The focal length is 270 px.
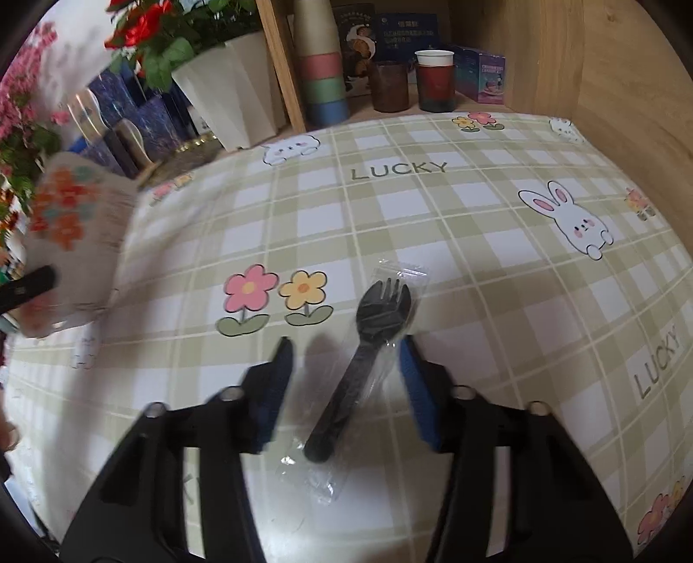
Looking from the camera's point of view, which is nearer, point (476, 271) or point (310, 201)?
point (476, 271)

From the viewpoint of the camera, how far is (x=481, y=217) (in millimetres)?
179

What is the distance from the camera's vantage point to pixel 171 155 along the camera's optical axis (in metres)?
0.495

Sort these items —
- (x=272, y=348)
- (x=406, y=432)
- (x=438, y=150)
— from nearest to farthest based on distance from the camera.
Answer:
1. (x=406, y=432)
2. (x=272, y=348)
3. (x=438, y=150)

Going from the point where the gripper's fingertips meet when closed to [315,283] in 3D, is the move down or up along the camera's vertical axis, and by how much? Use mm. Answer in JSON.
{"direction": "up", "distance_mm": 33}

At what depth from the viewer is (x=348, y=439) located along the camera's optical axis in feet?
0.353

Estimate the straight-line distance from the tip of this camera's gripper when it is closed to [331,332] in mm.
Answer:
19

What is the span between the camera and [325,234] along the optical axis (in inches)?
7.50

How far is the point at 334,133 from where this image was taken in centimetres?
30.1

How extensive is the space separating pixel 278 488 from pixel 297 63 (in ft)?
1.532

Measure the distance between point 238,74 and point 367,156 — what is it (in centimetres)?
24.6

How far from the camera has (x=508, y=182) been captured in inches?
7.92

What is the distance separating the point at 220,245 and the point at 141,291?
92 mm

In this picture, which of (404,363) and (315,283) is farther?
(315,283)

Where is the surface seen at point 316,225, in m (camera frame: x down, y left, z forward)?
(-0.039, 0.023, 0.198)

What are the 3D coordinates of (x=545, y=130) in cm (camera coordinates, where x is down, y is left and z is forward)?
(-22.3, -29.9, 27.2)

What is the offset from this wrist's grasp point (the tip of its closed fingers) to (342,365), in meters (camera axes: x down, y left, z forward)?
(0.008, 0.003, 0.002)

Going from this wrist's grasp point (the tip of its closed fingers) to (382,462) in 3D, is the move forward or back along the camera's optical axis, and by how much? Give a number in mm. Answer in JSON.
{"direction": "back", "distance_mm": 30}

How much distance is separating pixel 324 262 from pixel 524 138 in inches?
12.14

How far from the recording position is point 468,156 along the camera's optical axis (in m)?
0.233

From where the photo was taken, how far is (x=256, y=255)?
0.189m

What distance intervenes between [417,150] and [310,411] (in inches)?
9.94

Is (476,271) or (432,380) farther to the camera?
(476,271)

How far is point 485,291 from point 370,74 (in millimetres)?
421

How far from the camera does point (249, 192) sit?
247mm

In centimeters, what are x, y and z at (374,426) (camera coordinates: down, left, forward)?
(6.9, -1.3, 11.0)

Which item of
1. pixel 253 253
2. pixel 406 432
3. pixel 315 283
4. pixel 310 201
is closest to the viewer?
pixel 406 432
